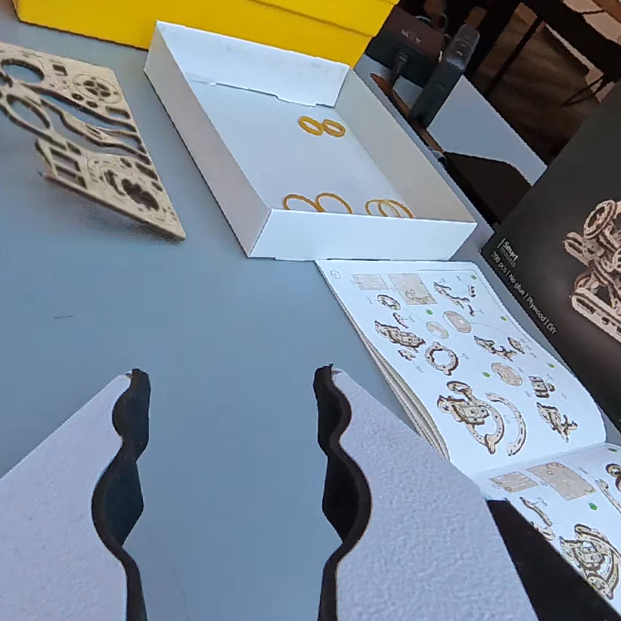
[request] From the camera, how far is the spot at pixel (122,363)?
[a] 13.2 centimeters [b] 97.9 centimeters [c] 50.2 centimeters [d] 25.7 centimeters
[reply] d
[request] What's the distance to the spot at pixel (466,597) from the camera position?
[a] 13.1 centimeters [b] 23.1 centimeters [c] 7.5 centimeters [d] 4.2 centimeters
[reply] c
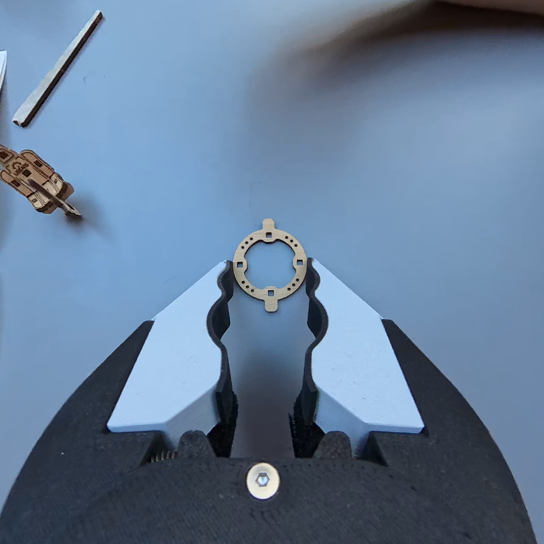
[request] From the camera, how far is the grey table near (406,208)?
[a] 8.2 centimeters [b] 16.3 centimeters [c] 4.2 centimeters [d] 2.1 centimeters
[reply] b
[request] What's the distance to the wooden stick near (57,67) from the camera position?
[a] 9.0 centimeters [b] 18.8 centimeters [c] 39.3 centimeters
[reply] b
